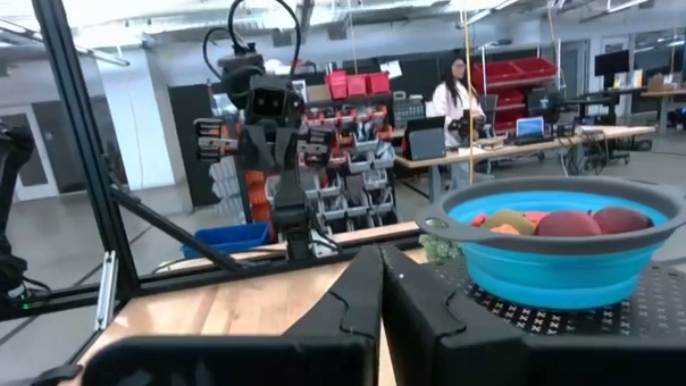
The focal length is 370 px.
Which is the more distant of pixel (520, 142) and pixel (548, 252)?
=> pixel (520, 142)
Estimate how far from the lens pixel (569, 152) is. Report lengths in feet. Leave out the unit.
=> 9.7
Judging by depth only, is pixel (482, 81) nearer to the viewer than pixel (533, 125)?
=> nope
